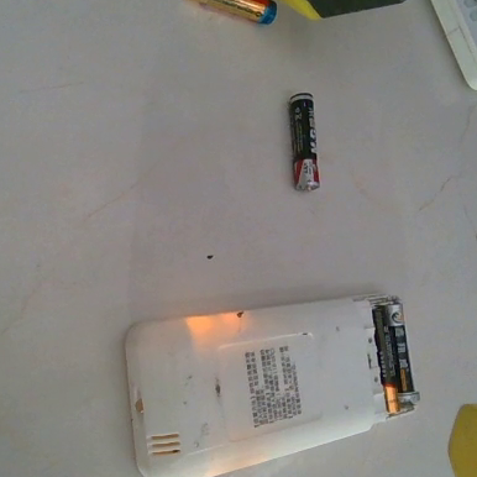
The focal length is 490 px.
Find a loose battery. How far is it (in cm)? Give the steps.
Position in the image: (303, 141)
Edges: (300, 93), (307, 189)
Apparent size = √((307 - 300)² + (189 - 93)²) = 96 px
Physical size ≈ 4.3 cm
Distance from the camera = focal length · physical size / apparent size = 490 · 4.3 / 96 = 21.9 cm
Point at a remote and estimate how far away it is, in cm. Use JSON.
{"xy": [260, 387], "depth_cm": 16.8}
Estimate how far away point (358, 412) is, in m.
0.18
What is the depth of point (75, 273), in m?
0.17
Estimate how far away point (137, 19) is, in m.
0.19
